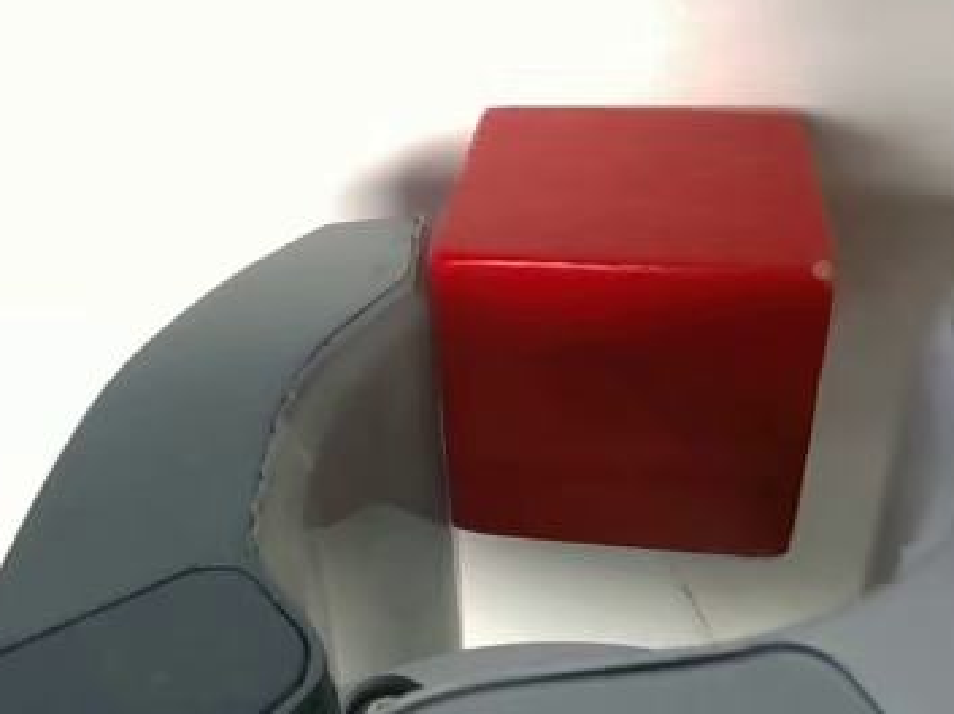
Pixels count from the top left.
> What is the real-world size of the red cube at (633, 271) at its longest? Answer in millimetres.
53 mm.
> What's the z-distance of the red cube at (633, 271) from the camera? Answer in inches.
4 in.
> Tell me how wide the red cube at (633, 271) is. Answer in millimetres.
37 mm.
